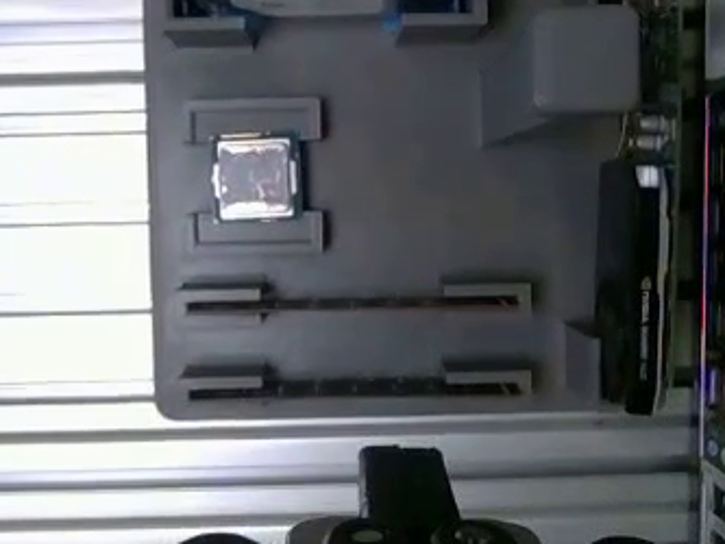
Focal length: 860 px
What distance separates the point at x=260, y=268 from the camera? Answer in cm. approximately 36.3 cm
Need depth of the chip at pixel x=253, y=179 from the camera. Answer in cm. approximately 35.1 cm
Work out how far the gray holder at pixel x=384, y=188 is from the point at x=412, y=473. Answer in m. approximately 0.222 m
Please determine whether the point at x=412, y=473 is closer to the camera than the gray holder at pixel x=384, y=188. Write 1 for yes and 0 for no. 1
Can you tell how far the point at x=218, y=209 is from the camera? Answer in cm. approximately 35.2 cm
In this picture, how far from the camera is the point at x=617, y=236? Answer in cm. approximately 31.7 cm
